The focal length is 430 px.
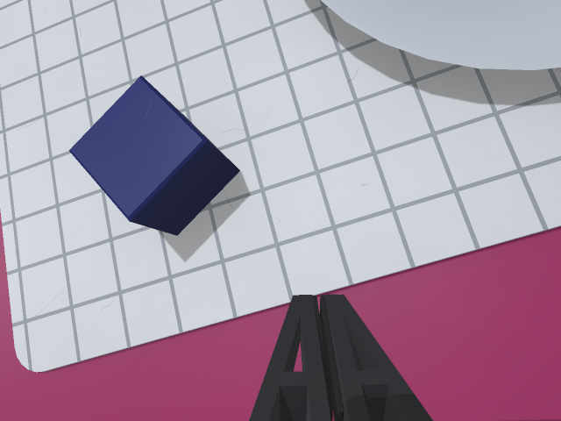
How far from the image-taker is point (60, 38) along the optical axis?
181mm

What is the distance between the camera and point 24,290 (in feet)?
0.530

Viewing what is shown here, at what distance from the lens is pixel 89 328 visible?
153 millimetres

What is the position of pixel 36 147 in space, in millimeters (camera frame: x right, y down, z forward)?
(-99, -25, 173)

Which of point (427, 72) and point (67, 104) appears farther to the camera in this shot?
point (67, 104)

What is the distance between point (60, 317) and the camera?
0.156 metres

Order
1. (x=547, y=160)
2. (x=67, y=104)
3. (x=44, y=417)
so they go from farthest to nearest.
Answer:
(x=67, y=104) > (x=44, y=417) > (x=547, y=160)

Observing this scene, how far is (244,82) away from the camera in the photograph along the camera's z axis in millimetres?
158

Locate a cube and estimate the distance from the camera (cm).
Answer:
[152,160], 12.3 cm

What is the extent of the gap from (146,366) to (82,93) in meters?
0.110

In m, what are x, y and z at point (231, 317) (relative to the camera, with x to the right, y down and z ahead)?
(-0.016, 0.035, 0.142)

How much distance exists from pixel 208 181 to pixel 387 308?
0.230 feet

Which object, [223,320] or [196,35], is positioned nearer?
[223,320]

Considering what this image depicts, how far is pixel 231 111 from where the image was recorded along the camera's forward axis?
6.18 inches

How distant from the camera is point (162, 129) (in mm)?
125

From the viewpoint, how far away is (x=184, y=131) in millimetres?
123

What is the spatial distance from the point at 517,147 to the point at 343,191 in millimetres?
55

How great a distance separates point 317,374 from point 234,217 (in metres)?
0.076
